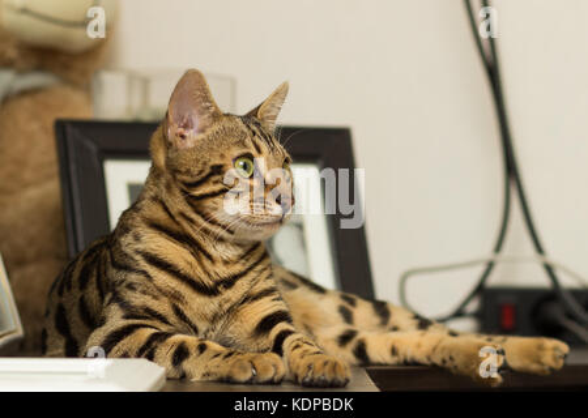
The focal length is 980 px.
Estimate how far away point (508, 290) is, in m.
0.964
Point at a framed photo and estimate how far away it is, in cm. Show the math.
Position in the image: (127, 167)
Endpoints: (59, 160), (362, 227)
Span in pixels = √((362 − 59)² + (227 − 160)²) = 310 px
Real span ≈ 27.0 cm
Depth = focal length × real span ÷ span in pixels = 980 × 27.0 ÷ 310 = 85.4 cm
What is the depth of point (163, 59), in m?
0.945
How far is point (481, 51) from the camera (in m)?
0.959
